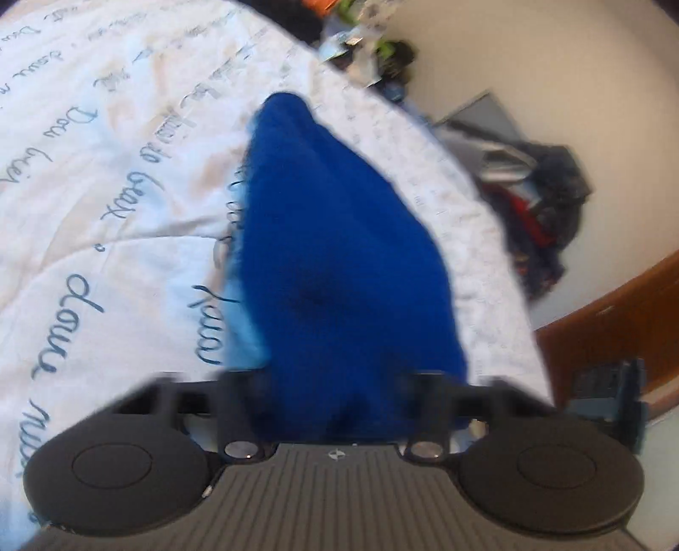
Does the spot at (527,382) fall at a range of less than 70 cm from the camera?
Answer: Yes
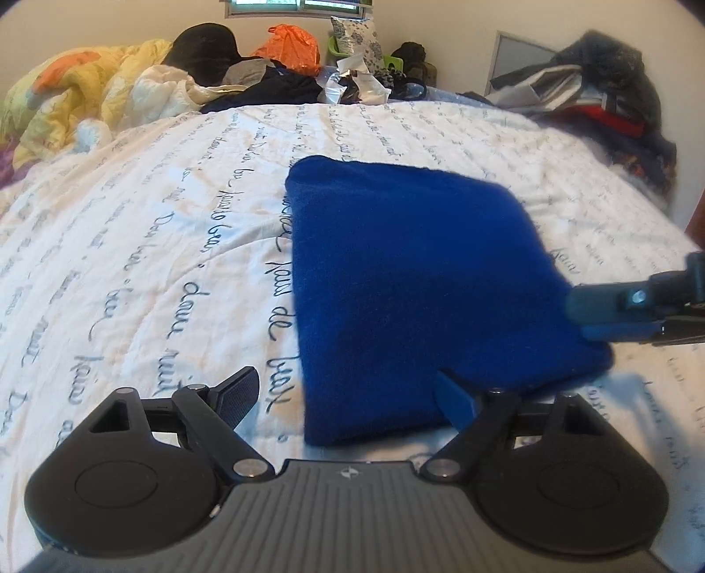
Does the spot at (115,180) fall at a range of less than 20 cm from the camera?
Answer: No
